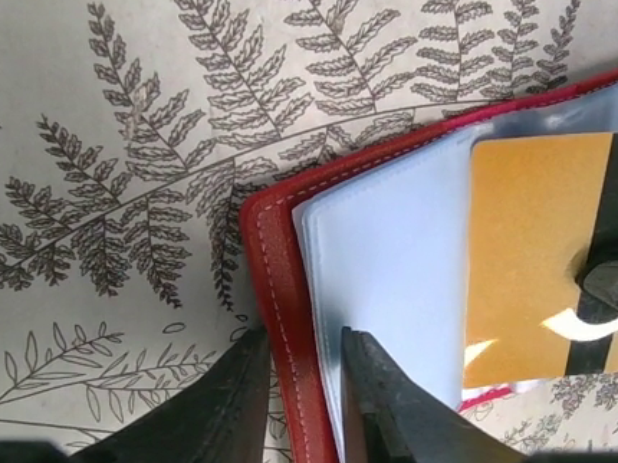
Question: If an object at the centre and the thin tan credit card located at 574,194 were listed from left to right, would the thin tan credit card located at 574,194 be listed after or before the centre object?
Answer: After

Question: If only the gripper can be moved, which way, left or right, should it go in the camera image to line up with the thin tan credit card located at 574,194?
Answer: Right

